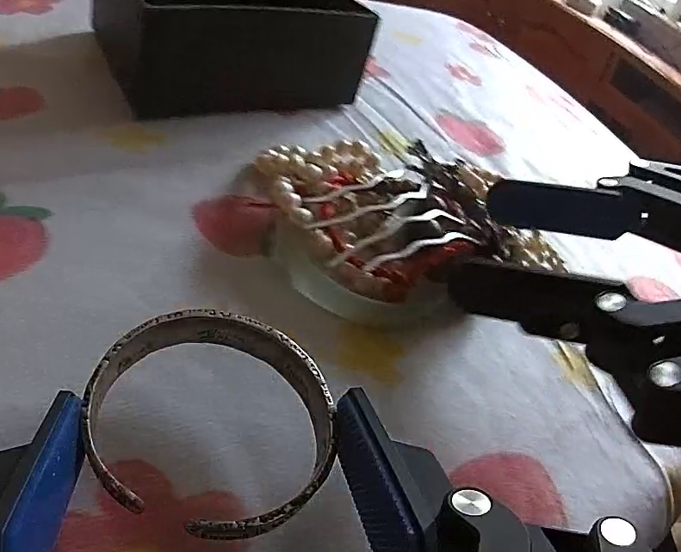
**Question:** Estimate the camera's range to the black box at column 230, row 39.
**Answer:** Roughly 21.9 centimeters.

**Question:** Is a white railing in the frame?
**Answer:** Nope.

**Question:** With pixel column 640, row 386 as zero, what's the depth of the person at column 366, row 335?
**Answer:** No person in view, so I can't say.

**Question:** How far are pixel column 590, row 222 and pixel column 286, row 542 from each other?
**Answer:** My estimate is 14.5 centimeters.

